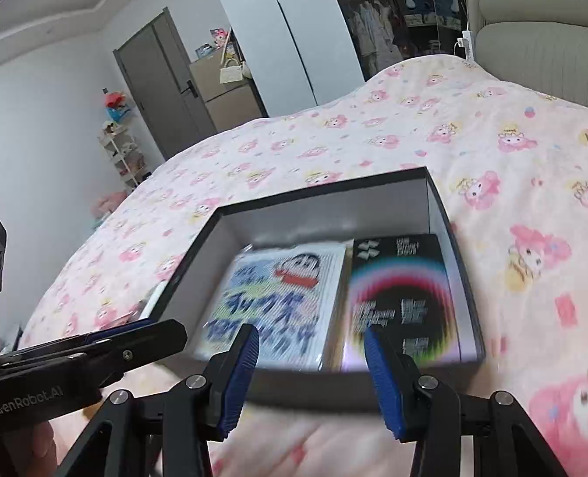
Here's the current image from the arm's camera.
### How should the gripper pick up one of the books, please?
Please grip the book gently by its edges and lift it straight up so the cover and pages don't bend.

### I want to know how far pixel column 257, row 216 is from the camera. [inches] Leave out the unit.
15.1

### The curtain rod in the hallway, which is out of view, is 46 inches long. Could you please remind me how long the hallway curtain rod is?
46 inches

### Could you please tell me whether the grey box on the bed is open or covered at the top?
The grey box is open at the top.

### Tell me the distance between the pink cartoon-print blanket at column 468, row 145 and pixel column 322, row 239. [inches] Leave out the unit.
13.8

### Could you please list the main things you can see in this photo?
A grey box, two books, printed bedding, gripper fingers, a door and cabinets

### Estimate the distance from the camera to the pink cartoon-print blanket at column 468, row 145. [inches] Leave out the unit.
16.6

